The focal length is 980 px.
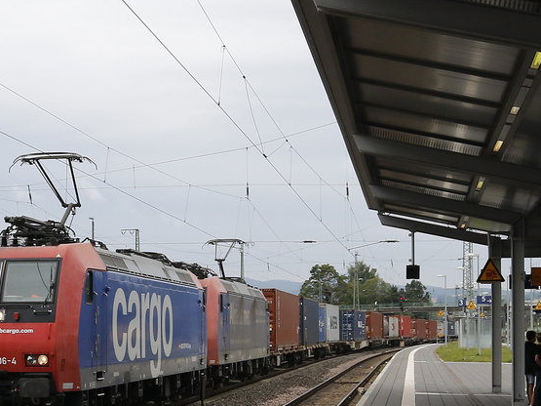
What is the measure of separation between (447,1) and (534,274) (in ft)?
48.8

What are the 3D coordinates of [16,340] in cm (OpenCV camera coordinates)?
(-344, 185, 1295)

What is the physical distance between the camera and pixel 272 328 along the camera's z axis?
3536 centimetres

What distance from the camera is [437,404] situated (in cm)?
1966

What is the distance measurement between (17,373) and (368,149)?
6.00m

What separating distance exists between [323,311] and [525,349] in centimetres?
3203

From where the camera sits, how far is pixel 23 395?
12451mm

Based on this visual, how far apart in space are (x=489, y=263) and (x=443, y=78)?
9582 millimetres

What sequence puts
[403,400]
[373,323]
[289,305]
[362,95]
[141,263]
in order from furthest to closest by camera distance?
[373,323] > [289,305] > [403,400] > [141,263] > [362,95]

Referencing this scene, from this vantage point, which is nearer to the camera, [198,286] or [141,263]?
[141,263]

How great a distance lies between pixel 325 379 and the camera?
1179 inches

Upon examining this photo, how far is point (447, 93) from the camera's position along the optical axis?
1179 cm

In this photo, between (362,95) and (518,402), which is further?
(518,402)

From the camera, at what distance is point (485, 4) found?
850 centimetres

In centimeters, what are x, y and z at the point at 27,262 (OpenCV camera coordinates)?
(-339, 82, 1345)

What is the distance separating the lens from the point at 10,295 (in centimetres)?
1328

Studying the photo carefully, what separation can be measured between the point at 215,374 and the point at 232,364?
7.90 ft

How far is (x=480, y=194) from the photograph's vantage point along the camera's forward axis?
18.3 m

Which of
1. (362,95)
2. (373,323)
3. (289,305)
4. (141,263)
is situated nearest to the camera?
(362,95)

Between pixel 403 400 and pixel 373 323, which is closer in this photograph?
pixel 403 400

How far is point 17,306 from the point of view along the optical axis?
1315cm

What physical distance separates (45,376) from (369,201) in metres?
9.11

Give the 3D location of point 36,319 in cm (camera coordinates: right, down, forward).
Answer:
(-317, 157, 1301)
